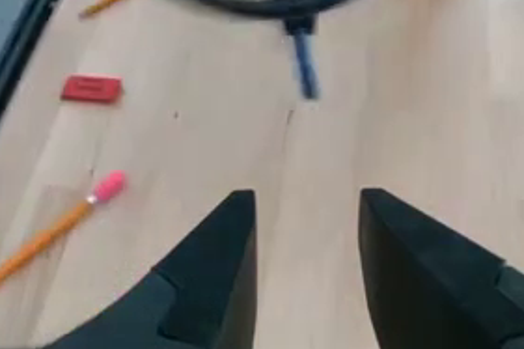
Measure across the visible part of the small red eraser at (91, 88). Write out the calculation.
Actual span ≈ 4.8 cm
Opposite edges: (64, 86), (120, 91)
Span in pixels = √((120 − 64)² + (91 − 86)²) = 56 px
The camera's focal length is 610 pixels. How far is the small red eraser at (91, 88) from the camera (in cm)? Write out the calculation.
Depth = focal length × actual span ÷ span in pixels = 610 × 4.8 ÷ 56 = 52.3 cm
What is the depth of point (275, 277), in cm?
39.5
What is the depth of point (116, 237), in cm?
42.2
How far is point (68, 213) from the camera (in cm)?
43.7
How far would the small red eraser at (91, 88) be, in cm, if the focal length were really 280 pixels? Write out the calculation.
Depth = focal length × actual span ÷ span in pixels = 280 × 4.8 ÷ 56 = 24.0 cm
